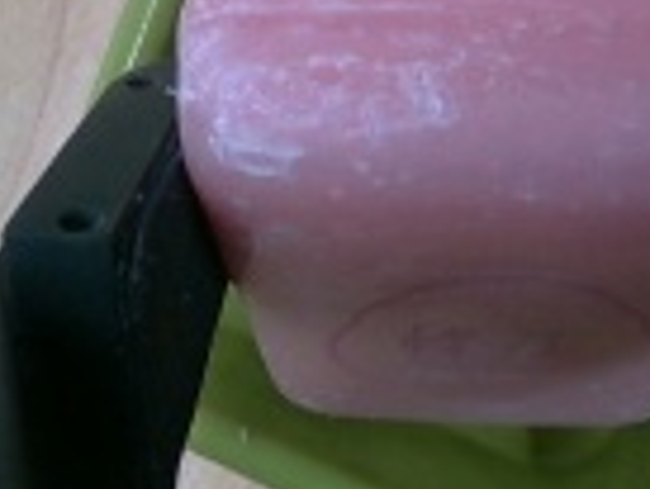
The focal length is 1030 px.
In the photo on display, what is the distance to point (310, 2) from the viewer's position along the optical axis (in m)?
0.078

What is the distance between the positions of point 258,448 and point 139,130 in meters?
0.062

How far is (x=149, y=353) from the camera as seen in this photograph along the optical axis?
0.257 ft

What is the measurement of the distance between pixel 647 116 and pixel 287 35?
28 millimetres

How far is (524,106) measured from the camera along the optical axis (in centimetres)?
7.5

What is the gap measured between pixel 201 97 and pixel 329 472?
0.070m

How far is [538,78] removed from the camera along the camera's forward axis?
0.075 metres

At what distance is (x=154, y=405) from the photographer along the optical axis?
0.079 m

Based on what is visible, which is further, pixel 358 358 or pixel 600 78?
pixel 358 358

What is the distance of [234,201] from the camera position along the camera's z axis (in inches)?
3.22

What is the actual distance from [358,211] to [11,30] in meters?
0.108

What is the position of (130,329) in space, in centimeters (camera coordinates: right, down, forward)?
(-1.3, 0.6, 7.5)

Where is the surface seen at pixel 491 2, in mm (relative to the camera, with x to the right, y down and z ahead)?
(13, -18, 76)

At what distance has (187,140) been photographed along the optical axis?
8.2cm

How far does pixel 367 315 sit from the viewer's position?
0.293 feet

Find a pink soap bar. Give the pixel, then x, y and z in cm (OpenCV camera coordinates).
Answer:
(529,140), at (1.5, -0.8, 7.5)

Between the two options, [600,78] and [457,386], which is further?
[457,386]
